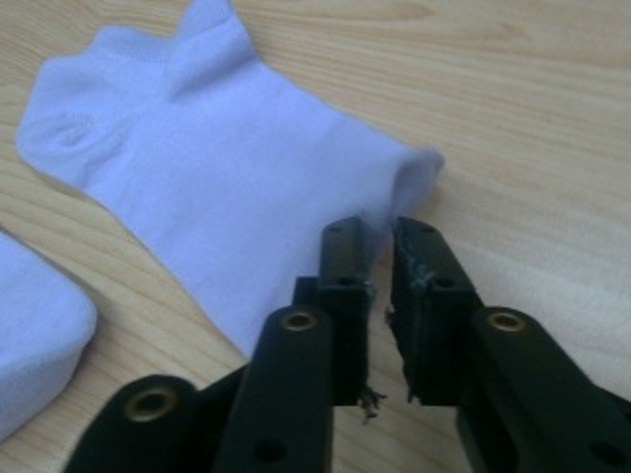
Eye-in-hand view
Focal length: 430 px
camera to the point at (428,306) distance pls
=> 74 millimetres
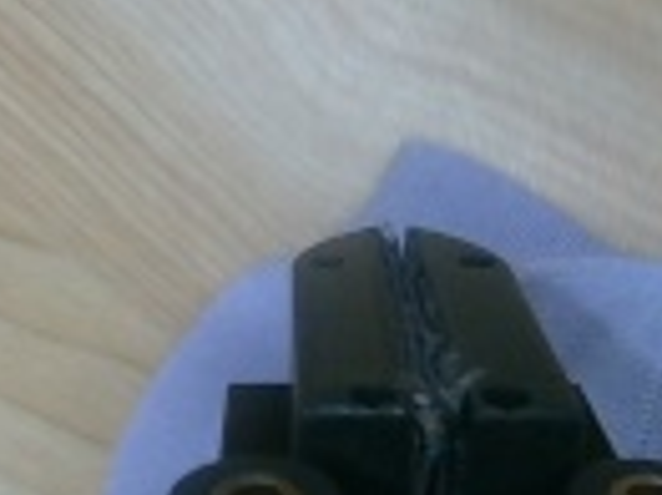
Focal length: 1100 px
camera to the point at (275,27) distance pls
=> 150 millimetres
